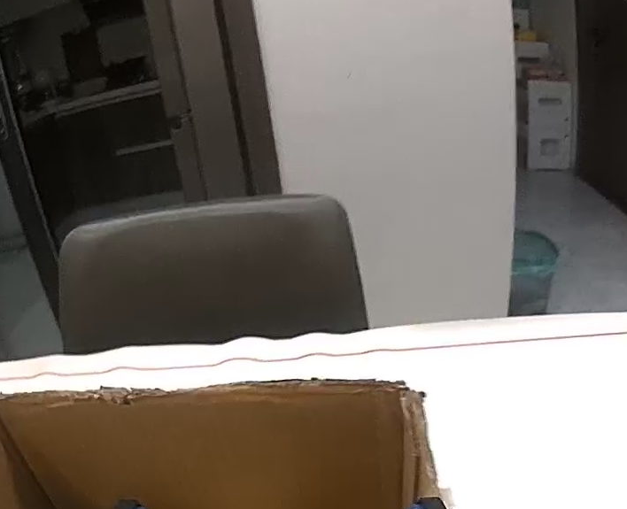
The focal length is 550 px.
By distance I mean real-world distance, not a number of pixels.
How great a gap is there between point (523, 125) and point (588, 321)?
305.8 centimetres

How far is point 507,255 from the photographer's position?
143.9 cm

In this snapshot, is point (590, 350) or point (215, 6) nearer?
point (590, 350)

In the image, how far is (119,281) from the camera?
63.5 cm

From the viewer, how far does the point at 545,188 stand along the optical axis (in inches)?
122.26

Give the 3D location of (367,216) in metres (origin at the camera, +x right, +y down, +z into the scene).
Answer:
(0.139, -0.100, 1.403)

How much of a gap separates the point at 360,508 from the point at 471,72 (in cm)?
118.1

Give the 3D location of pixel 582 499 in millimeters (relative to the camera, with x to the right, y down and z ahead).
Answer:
(200, 167, 333)

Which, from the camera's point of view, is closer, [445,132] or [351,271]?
[351,271]

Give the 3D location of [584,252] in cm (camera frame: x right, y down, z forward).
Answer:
(125.3, -5.7, 232.0)

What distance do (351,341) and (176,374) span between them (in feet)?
0.587

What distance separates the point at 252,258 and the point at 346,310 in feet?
0.400

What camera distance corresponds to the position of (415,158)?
4.378 feet

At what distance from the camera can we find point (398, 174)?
135.4 cm

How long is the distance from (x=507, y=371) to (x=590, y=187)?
3.150m

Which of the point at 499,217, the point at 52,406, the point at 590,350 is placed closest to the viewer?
the point at 52,406

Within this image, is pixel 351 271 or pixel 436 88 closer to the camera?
pixel 351 271

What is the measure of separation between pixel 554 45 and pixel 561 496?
11.823 feet

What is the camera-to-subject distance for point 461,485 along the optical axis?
36.1 centimetres

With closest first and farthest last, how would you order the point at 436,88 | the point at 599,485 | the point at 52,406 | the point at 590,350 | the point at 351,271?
the point at 52,406
the point at 599,485
the point at 590,350
the point at 351,271
the point at 436,88

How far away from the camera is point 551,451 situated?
0.379 m

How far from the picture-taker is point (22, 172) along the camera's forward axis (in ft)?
4.699

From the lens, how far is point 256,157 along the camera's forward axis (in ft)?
4.409
